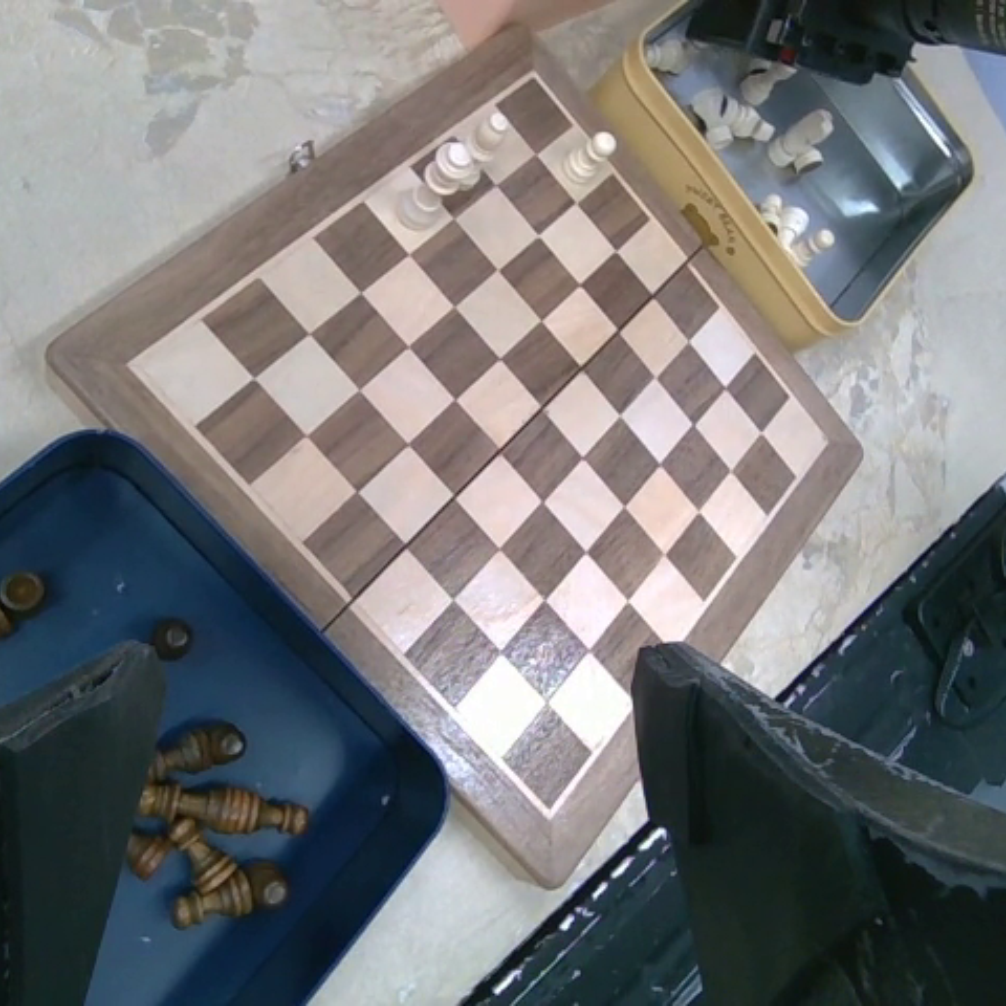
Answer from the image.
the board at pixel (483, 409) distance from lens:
15.3 in.
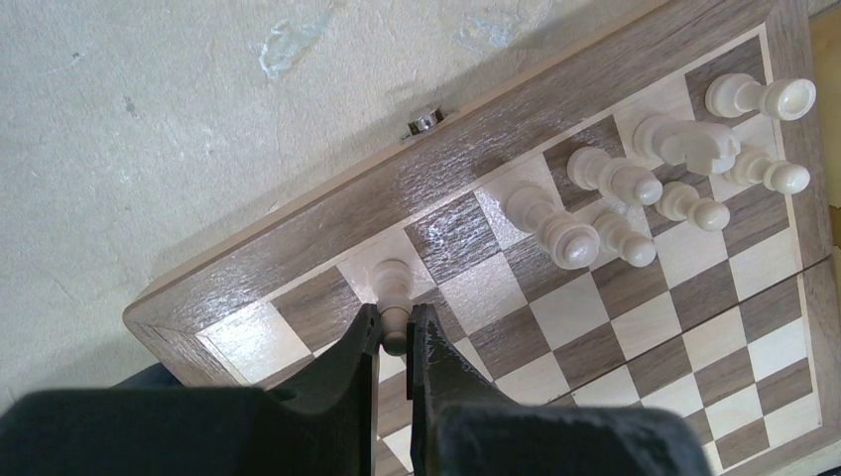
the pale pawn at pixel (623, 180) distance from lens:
5.3 in.
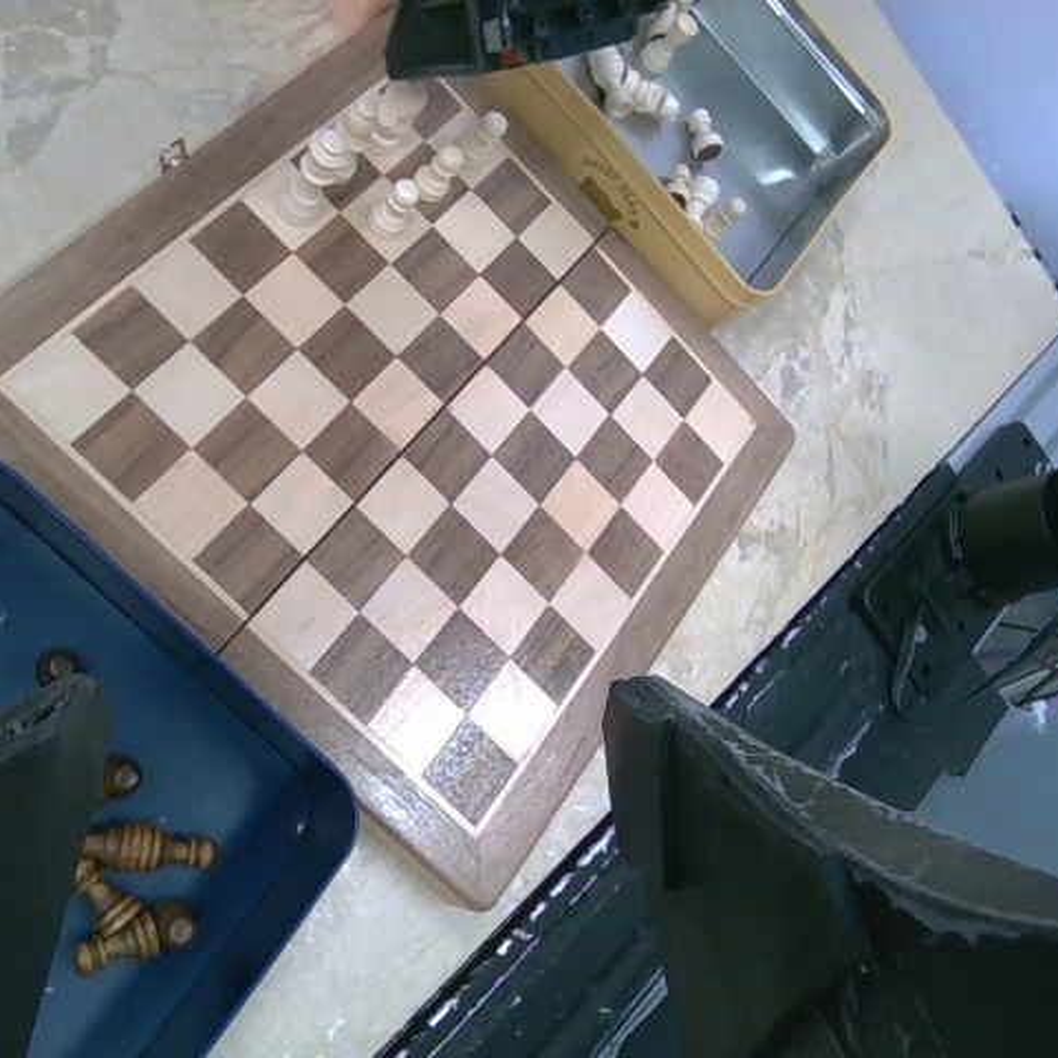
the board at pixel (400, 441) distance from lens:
15.2 in.
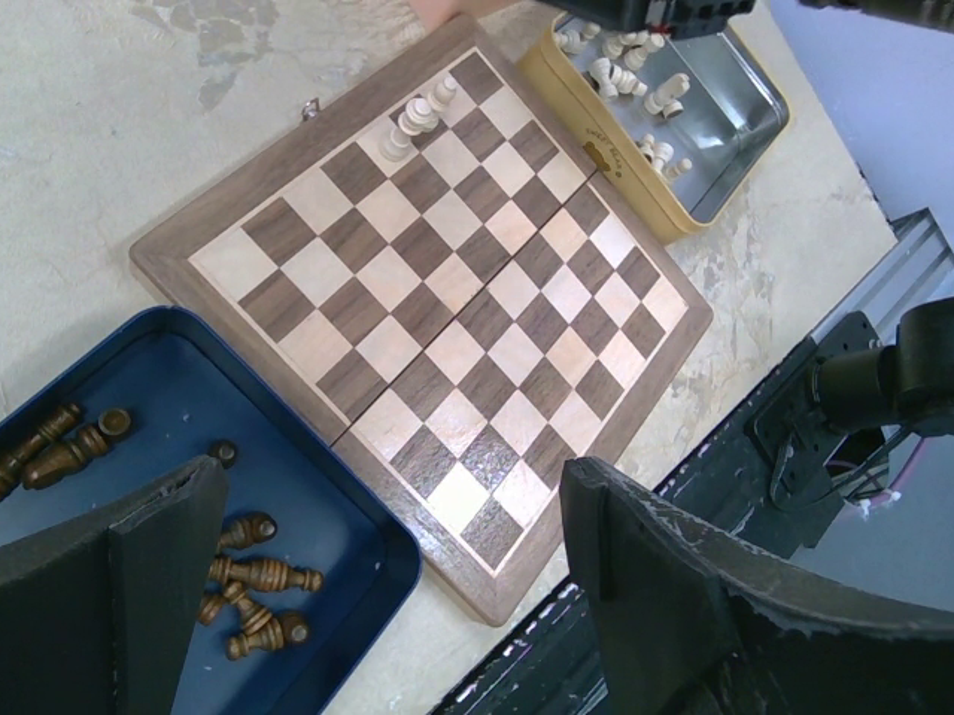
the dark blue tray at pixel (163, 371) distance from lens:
13.0 in.
